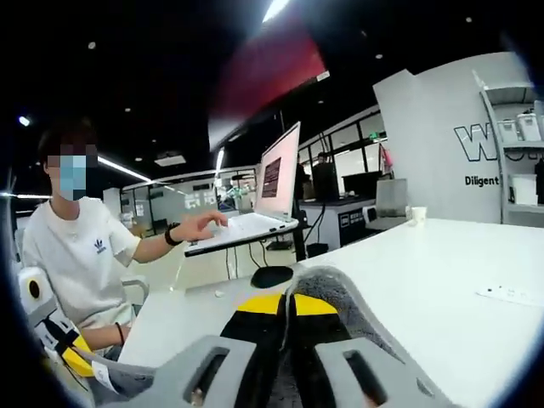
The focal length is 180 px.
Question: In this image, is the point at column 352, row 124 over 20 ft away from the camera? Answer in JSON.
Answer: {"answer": false}

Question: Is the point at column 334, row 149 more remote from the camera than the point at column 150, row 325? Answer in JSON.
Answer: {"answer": true}

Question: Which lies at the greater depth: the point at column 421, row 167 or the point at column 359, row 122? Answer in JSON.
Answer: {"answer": "point at column 359, row 122"}

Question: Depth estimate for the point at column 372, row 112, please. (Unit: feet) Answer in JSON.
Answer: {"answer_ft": 9.4}

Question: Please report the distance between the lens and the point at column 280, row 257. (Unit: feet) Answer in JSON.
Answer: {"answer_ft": 8.3}

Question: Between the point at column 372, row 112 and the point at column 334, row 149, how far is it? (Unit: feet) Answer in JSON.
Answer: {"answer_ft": 4.8}

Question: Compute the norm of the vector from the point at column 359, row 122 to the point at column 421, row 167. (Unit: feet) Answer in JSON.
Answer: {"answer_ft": 6.5}

